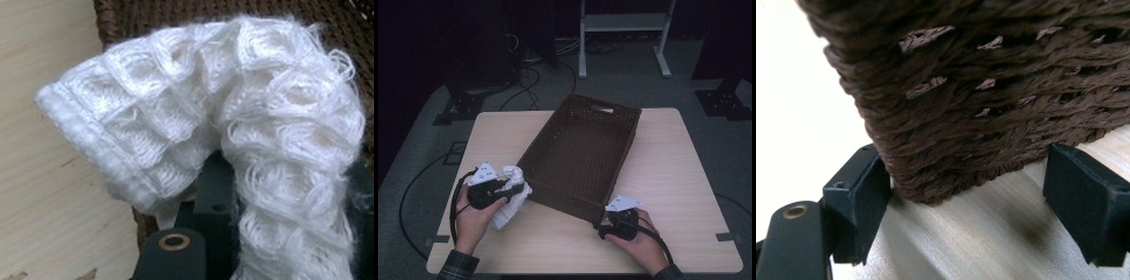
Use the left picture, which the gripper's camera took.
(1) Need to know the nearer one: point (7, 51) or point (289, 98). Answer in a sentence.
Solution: From the camera's viewpoint, the closer of point (7, 51) and point (289, 98) is point (289, 98).
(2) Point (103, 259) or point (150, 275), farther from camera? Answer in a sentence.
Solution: Between point (103, 259) and point (150, 275), the object deeper in the scene is point (103, 259).
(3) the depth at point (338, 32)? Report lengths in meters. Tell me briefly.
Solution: Point (338, 32) is at a depth of 0.360 m.
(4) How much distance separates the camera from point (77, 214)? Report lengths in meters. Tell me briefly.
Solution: The image puts point (77, 214) at a depth of 0.242 m.
